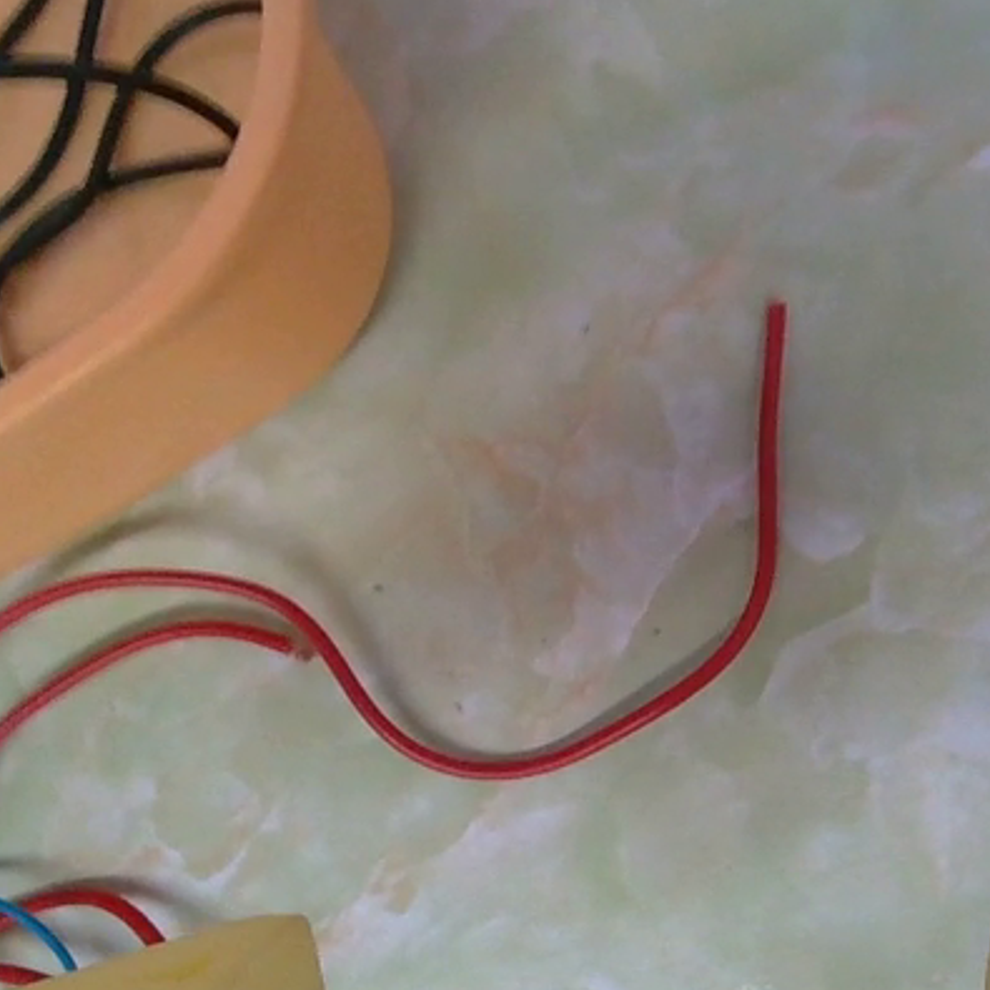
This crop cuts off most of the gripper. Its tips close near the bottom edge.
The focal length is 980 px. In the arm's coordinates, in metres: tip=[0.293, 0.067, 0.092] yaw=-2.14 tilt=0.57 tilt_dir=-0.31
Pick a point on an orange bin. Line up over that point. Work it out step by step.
Orange bin: at (154, 347)
Where the gripper would land: (725, 831)
Gap right in the picture ≈ -0.068 m
Gap up in the picture ≈ 0.071 m
Picture right, in the arm's axes = (cos(yaw), sin(yaw)) = (cos(-2.14), sin(-2.14)) = (-0.539, -0.842)
Picture up, in the arm's axes = (-sin(yaw), cos(yaw)) = (0.842, -0.539)
Move = gap right · picture right + gap up · picture up = -0.068 · (-0.539, -0.842) + 0.071 · (0.842, -0.539) = (0.096, 0.019) m
New position = tip + move = (0.293, 0.067) + (0.096, 0.019) = (0.389, 0.086) m
Distance to move = √(0.096² + 0.019²) = 0.098 m
Lined up to begin with (within 0.02 m)? 0.098 ≥ 0.02, so no
